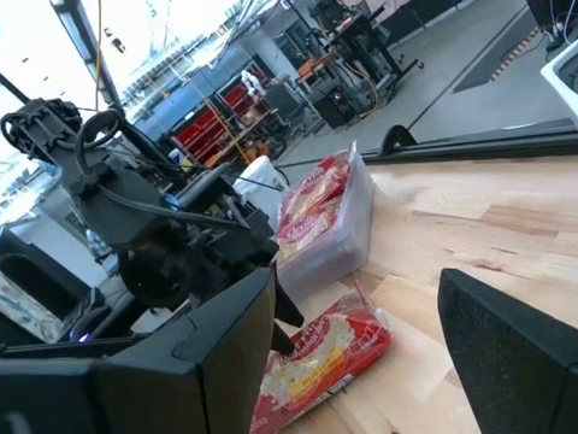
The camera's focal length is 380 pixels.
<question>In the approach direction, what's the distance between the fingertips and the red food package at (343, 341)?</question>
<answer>approx. 185 millimeters</answer>
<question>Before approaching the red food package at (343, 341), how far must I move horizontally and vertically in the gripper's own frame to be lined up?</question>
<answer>10 millimeters to the right and 167 millimeters down</answer>
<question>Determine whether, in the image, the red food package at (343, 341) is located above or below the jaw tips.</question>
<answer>below</answer>
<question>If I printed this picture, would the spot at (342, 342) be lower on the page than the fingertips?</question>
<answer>yes</answer>
